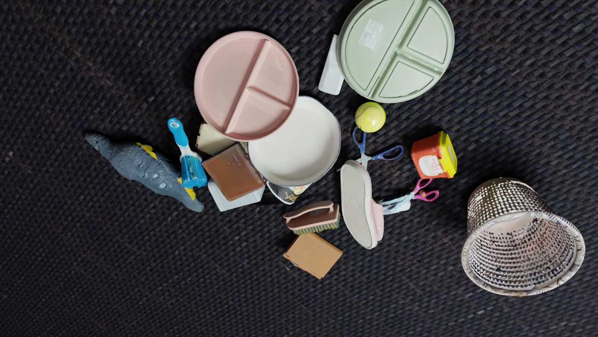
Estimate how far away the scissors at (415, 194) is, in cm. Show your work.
Edges: (382, 210), (437, 190)
Physical span across the line of sight ≈ 13.9 cm
Span in the image = √((437 − 382)² + (210 − 190)²) = 59 px
Focal length ≈ 430 px
Depth = focal length × physical span ÷ span in the image = 430 × 13.9 ÷ 59 = 101.3 cm
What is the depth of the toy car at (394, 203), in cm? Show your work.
Edges: (378, 203), (414, 194)
Physical span across the line of sight ≈ 9.1 cm
Span in the image = √((414 − 378)² + (203 − 194)²) = 37 px
Depth = focal length × physical span ÷ span in the image = 430 × 9.1 ÷ 37 = 105.8 cm
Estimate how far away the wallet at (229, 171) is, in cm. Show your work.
Edges: (219, 152), (247, 194)
Physical span across the line of sight ≈ 11.6 cm
Span in the image = √((247 − 219)² + (194 − 152)²) = 50 px
Depth = focal length × physical span ÷ span in the image = 430 × 11.6 ÷ 50 = 99.8 cm
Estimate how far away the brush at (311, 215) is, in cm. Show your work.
Edges: (286, 223), (339, 212)
Physical span across the line of sight ≈ 14.1 cm
Span in the image = √((339 − 286)² + (223 − 212)²) = 54 px
Depth = focal length × physical span ÷ span in the image = 430 × 14.1 ÷ 54 = 112.3 cm
